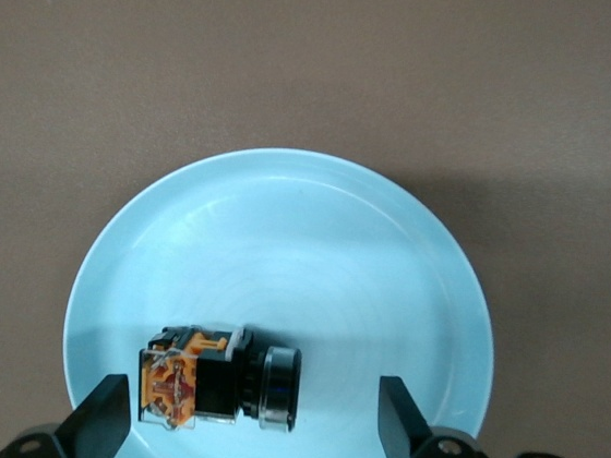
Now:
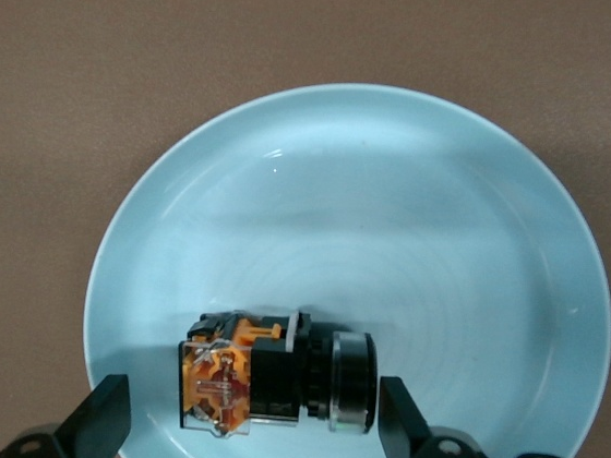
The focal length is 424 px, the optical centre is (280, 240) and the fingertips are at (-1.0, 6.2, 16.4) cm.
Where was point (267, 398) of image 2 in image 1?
[209, 398]
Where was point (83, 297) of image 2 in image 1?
[64, 309]
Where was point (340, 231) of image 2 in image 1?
[282, 263]
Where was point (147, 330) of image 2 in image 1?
[118, 339]
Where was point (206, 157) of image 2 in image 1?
[171, 199]
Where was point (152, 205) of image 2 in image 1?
[126, 235]
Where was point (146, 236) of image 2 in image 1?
[120, 260]
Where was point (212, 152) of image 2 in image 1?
[176, 195]
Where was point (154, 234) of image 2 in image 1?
[126, 259]
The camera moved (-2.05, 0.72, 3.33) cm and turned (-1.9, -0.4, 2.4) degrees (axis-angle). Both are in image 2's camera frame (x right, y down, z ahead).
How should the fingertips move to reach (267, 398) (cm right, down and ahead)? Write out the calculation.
Same point in image 1: (209, 398)
Lens distortion: small
With the camera's turn undone = (209, 398) rotated by (1.9, 0.4, -2.4) degrees = (219, 385)
Shift in x = 219 − 267 = -48 px
Pixels from centre = 219 − 280 = -61 px
Depth = (focal length × move right − pixels from centre × move ahead) ÷ shift = (424 × (-2.05) − (-61) × 3.33) ÷ (-48) = (-869.2 − (-203.13)) ÷ (-48) = -666.07 ÷ (-48) = 13.9 cm
Right of the camera = (x − centre x) × depth ÷ focal length = (267 − 280) × 13.9 ÷ 424 = -0.4 cm
Down from the camera = (y − centre y) × depth ÷ focal length = (398 − 240) × 13.9 ÷ 424 = 5.2 cm
From the fingertips = (right, down, depth) − fingertips = (-0.4, 5.2, 13.9) − (-1.0, 6.2, 16.4) = (0.6, -1.0, -2.5) cm
Between the fingers? maybe
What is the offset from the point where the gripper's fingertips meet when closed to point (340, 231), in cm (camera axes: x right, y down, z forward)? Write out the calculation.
Same point in image 1: (282, 263)
Lens distortion: small
With the camera's turn undone = (282, 263) rotated by (1.9, 0.4, -2.4) degrees = (286, 249)
Shift in x = 286 − 340 = -54 px
Pixels from centre = 286 − 280 = 6 px
Depth = (focal length × move right − pixels from centre × move ahead) ÷ shift = (424 × (-2.05) − 6 × 3.33) ÷ (-54) = (-869.2 − 19.98) ÷ (-54) = -889.18 ÷ (-54) = 16.5 cm
Right of the camera = (x − centre x) × depth ÷ focal length = (340 − 280) × 16.5 ÷ 424 = 2.3 cm
Down from the camera = (y − centre y) × depth ÷ focal length = (231 − 240) × 16.5 ÷ 424 = -0.4 cm
From the fingertips = (right, down, depth) − fingertips = (2.3, -0.4, 16.5) − (-1.0, 6.2, 16.4) = (3.3, -6.6, 0.1) cm
Between the fingers? no
